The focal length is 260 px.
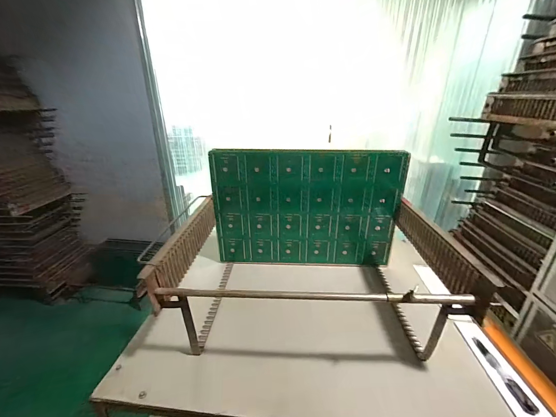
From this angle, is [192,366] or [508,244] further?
[508,244]

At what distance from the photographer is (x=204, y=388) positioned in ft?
1.559

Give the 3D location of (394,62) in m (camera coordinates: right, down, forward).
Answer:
(0.651, -0.814, 1.451)

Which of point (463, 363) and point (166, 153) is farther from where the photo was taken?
point (166, 153)

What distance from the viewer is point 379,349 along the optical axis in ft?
2.360

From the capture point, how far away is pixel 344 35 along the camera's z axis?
1442mm

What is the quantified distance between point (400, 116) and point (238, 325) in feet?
5.043

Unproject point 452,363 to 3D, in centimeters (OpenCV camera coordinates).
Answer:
(33.7, 29.8, 50.1)

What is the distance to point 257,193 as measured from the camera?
71.4 cm

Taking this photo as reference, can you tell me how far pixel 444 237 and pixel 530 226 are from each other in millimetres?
510

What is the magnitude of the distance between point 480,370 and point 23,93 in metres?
2.489

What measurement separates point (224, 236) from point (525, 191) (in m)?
0.961

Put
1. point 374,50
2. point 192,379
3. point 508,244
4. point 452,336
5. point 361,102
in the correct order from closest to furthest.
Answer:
point 192,379, point 452,336, point 508,244, point 374,50, point 361,102

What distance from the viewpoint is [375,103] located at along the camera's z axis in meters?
1.596

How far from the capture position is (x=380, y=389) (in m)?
0.496

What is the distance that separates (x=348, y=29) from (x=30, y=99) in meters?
1.973

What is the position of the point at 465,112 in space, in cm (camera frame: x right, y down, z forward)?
(106.6, -54.4, 147.2)

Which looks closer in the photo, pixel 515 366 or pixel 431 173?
pixel 515 366

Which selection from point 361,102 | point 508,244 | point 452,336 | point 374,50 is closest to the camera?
point 452,336

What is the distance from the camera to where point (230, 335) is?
64.6 cm

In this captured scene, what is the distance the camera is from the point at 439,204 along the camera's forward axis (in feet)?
5.504

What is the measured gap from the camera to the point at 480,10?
1294mm

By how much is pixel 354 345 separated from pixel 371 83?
1438mm
